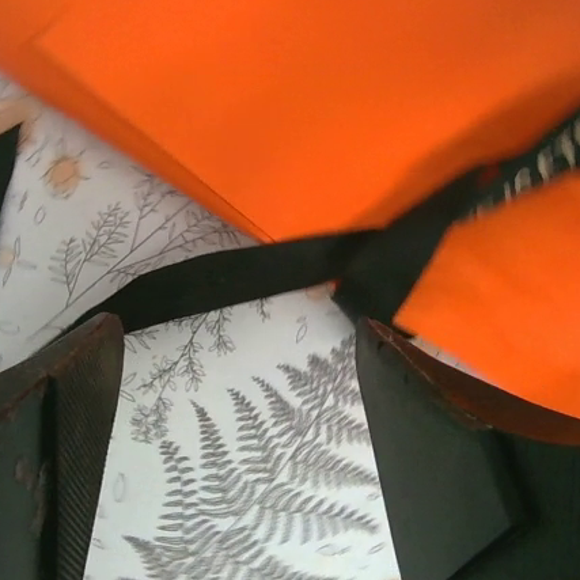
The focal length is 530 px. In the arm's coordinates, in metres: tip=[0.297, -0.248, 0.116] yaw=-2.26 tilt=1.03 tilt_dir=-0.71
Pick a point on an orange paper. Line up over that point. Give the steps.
Orange paper: at (309, 82)
Spot straight below the gripper: (232, 334)
Offset right in the image ≈ 0.030 m
Offset up in the image ≈ 0.100 m
Image right, in the arm's axes = (cos(yaw), sin(yaw)) = (cos(-2.26), sin(-2.26)) = (-0.636, -0.772)
Image up, in the arm's axes = (-sin(yaw), cos(yaw)) = (0.772, -0.636)
Move = offset right × image right + offset up × image up = 0.030 × (-0.636, -0.772) + 0.100 × (0.772, -0.636) = (0.058, -0.087) m
Goal = tip + move = (0.297, -0.248) + (0.058, -0.087) = (0.355, -0.335) m
Distance to move = √(0.058² + (-0.087)²) = 0.105 m
Already lined up (within 0.02 m)? 0.105 ≥ 0.02, so no
